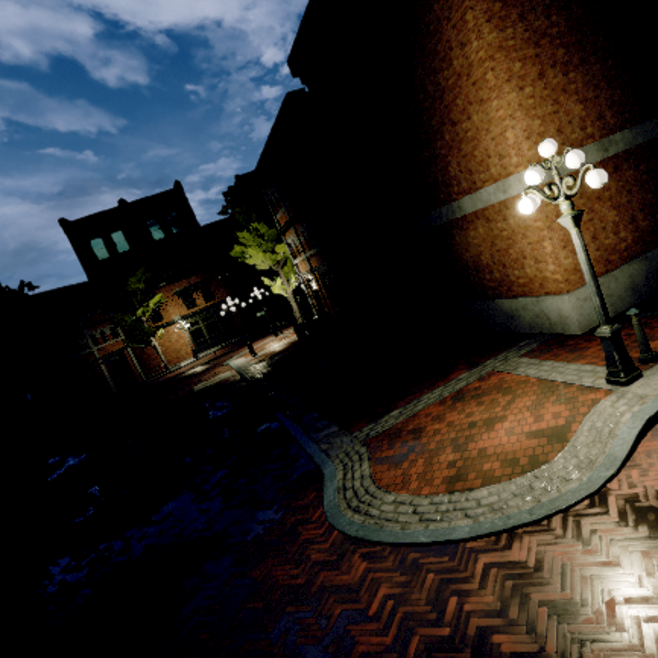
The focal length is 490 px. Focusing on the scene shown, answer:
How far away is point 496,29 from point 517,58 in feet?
2.22

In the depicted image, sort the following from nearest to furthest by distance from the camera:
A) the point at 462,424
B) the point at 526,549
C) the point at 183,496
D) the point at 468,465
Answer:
the point at 526,549, the point at 468,465, the point at 462,424, the point at 183,496

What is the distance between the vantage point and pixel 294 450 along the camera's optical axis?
10609mm

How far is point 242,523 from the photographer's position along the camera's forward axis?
823 centimetres

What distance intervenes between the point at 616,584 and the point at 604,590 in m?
0.12

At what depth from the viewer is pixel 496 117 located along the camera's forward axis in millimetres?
9492

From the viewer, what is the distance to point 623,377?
673 cm

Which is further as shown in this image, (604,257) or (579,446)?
(604,257)

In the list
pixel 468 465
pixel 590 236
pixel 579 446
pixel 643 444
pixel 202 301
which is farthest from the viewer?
pixel 202 301

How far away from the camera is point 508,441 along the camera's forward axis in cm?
688

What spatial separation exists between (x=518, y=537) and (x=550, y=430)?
2107 millimetres

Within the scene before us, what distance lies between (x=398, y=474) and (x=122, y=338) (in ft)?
138

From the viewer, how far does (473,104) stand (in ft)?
32.6

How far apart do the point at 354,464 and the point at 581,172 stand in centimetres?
562

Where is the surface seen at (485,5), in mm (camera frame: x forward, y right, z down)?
(9042, 3001, -6187)

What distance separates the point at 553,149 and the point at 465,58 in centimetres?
439

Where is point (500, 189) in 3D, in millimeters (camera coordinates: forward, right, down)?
(10077, 3671, -2983)

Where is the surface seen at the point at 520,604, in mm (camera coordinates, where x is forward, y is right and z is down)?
(4207, 1707, 2442)

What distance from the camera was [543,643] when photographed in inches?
148

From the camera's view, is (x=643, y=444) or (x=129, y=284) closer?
(x=643, y=444)

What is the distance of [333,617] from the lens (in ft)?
16.8

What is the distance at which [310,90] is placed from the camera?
1727 cm
